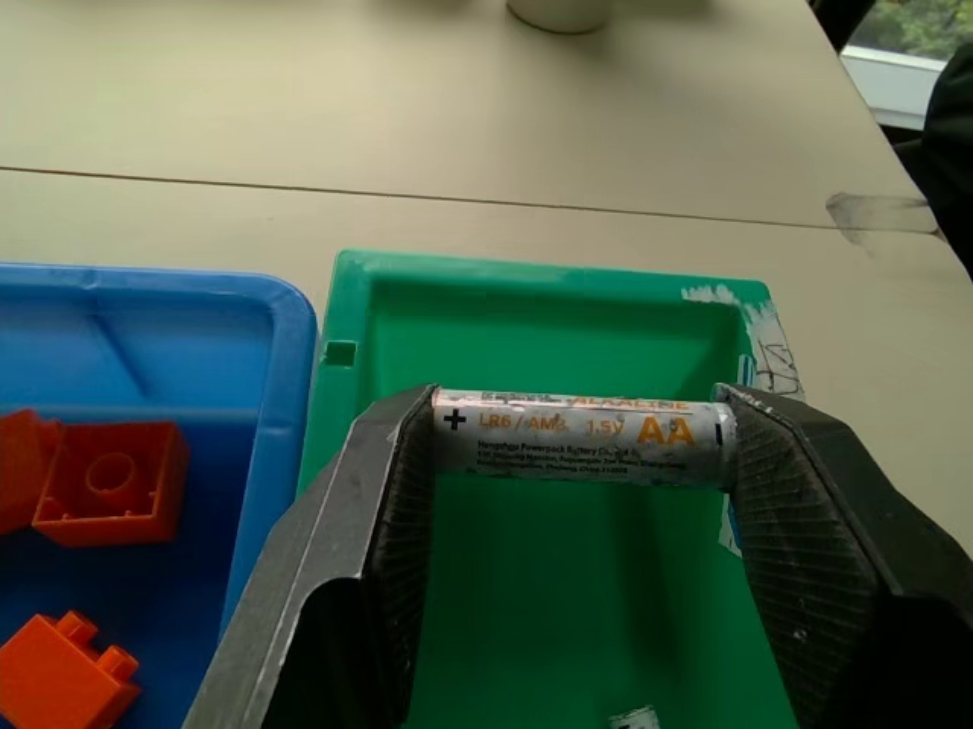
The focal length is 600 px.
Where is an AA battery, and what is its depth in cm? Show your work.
Location: (586, 436)
Opposite edges: (581, 479), (585, 397)
Span in the image = sqrt((585 - 581)^2 + (479 - 397)^2) = 82 px
Real span ≈ 1.3 cm
Distance = focal length * real span / span in the image = 600 * 1.3 / 82 = 9.5 cm
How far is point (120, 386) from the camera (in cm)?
18.7
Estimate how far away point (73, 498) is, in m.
0.173
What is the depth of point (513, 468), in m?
0.096
